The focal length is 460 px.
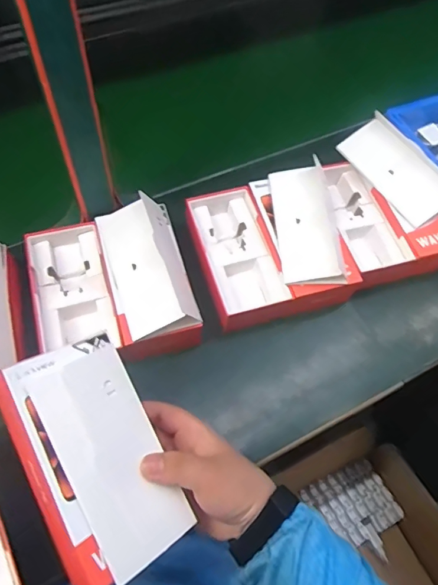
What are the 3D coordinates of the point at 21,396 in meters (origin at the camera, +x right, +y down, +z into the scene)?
(-0.150, 0.079, 0.353)

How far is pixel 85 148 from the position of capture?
55.0cm

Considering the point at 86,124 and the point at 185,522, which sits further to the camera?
the point at 86,124

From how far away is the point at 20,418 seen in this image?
1.161 ft

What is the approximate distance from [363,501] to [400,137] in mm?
803

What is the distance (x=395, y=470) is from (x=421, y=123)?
0.757m

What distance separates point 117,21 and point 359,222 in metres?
0.648

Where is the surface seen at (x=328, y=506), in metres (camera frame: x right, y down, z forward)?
(0.245, 0.478, 1.038)

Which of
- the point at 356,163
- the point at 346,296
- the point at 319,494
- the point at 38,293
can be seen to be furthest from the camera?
the point at 319,494

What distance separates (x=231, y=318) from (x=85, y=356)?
0.213 m

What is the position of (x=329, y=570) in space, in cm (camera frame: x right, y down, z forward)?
(8.9, 22.5, 37.7)

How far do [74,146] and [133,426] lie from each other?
33.3 centimetres

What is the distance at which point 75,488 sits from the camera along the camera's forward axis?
35.3 cm

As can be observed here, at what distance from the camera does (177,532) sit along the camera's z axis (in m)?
0.378

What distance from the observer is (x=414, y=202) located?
2.085 ft

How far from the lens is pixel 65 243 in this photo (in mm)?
601

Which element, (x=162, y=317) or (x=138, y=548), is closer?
(x=138, y=548)

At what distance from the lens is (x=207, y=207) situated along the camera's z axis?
0.648 metres

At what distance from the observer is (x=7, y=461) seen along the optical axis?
0.515 meters

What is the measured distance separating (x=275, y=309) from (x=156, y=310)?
152 mm

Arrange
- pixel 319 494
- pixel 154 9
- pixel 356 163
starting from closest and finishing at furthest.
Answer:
pixel 356 163
pixel 154 9
pixel 319 494

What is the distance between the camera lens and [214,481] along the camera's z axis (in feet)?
1.261

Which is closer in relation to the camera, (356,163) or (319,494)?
(356,163)
